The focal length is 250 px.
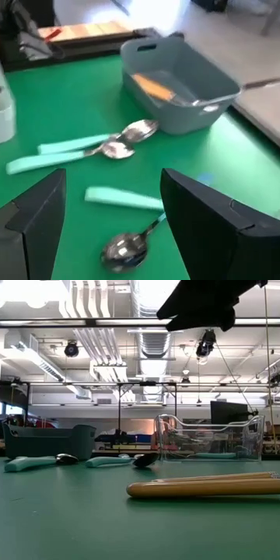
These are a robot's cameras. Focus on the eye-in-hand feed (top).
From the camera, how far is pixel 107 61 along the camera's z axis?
0.576m

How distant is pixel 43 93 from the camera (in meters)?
0.459

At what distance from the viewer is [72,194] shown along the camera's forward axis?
0.331 metres

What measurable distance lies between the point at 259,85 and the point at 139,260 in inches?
88.79

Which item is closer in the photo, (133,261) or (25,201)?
(25,201)

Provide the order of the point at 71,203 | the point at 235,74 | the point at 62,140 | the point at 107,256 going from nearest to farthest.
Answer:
the point at 107,256
the point at 71,203
the point at 62,140
the point at 235,74

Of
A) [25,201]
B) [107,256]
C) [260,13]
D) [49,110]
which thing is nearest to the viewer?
[25,201]

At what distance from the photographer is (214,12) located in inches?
127.34

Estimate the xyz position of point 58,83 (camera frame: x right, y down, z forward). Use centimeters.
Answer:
(-16.5, -11.4, 49.0)

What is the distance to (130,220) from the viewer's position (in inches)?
12.77

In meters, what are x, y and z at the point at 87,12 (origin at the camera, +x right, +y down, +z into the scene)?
(-0.597, -1.460, 2.805)

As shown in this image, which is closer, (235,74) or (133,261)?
(133,261)

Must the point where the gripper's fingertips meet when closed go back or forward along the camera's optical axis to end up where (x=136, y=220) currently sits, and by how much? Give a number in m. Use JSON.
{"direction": "forward", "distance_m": 0.217}

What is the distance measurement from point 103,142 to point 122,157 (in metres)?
0.039

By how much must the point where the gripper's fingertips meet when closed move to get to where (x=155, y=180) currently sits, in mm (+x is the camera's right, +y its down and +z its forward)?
(29, 41, 266)

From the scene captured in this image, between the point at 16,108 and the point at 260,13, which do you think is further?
the point at 260,13

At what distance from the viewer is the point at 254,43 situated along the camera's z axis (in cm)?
276.7

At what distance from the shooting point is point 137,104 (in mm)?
486

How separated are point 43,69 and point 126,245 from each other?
401 millimetres

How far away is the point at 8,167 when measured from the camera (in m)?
0.336

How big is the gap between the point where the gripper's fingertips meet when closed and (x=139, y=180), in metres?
0.264

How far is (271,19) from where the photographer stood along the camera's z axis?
2910mm

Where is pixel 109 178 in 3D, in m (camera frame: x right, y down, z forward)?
(-0.044, 0.055, 0.362)

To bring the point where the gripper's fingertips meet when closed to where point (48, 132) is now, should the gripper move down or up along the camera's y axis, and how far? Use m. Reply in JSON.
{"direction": "up", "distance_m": 0.030}

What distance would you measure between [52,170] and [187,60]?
0.346 meters

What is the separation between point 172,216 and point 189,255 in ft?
0.049

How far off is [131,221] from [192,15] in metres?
3.223
